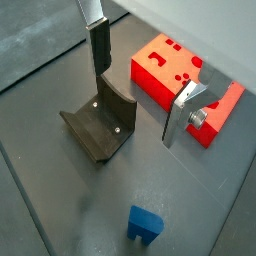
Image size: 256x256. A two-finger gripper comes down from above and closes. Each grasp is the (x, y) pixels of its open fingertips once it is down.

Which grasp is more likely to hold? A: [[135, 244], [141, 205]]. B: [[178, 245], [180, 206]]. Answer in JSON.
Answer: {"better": "A", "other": "misses"}

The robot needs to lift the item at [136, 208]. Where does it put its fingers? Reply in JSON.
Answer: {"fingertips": [[139, 247], [146, 206]]}

